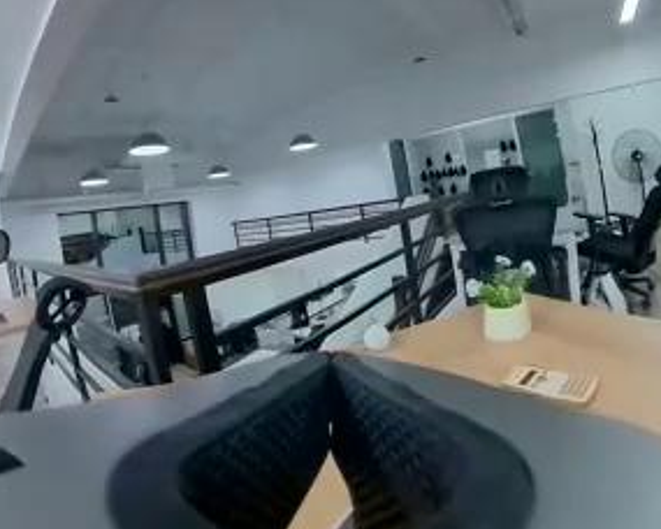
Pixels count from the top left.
Operator: Depth of the point at (474, 205) from the viewer?
Robot: 1.61 meters.
Operator: Assess if the point at (611, 263) is at a larger distance from the camera than the point at (560, 383). Reply YES or NO.
Robot: YES.
Operator: Tell me the distance from the camera to the point at (478, 205).
Robot: 1.60 meters.
Operator: How far does the camera sit from the point at (413, 265)?
Robot: 2.05 meters.
Operator: Need the farther of the point at (151, 344) and the point at (608, 1) from the camera.
Robot: The point at (608, 1).
